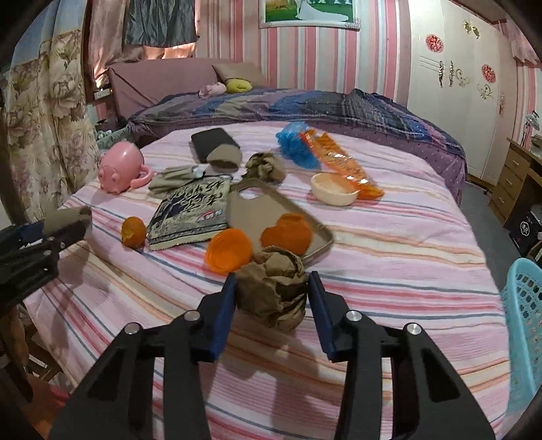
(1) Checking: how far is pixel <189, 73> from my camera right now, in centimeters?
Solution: Around 167.5cm.
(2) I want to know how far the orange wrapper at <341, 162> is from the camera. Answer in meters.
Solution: Somewhere near 0.274m.
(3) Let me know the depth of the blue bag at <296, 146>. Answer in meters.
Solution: Roughly 0.312m.
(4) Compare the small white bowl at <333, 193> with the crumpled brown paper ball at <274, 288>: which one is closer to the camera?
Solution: It's the crumpled brown paper ball.
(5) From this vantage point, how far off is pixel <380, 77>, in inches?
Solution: The camera is 74.7in from pixel <380, 77>.
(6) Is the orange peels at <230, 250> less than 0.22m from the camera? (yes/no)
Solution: Yes.
